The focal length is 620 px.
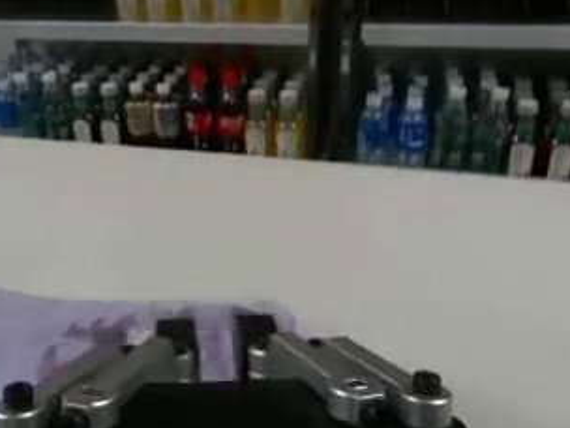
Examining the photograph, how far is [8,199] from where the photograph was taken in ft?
1.613

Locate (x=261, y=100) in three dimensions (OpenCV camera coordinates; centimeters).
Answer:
(-5.4, -24.7, 137.0)

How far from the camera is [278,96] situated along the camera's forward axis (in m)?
1.434

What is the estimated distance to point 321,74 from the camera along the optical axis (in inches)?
48.71

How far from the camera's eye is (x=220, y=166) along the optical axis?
53.9cm

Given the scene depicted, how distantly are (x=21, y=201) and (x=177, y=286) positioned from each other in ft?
0.606

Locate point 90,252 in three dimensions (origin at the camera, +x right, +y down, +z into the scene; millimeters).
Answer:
(-137, 27, 427)

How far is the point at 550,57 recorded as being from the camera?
1.448 metres

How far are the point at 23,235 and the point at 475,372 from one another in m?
0.322

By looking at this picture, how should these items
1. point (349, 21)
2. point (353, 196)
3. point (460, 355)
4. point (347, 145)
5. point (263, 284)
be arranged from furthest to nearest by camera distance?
1. point (347, 145)
2. point (349, 21)
3. point (353, 196)
4. point (263, 284)
5. point (460, 355)

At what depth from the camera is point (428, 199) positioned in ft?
1.588

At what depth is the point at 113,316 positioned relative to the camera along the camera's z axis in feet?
1.205

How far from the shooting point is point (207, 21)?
4.348ft

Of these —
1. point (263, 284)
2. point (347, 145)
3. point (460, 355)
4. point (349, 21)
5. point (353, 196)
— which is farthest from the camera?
point (347, 145)

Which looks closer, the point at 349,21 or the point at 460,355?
the point at 460,355

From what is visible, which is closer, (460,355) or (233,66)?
(460,355)

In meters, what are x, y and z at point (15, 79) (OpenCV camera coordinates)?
(-0.654, -0.326, 1.460)

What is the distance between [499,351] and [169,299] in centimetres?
19.2

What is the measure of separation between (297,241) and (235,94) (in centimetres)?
98.8

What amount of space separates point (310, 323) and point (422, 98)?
3.509 feet

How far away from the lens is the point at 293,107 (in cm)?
136.7

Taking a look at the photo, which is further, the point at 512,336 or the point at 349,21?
the point at 349,21

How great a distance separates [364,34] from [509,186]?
0.809 meters
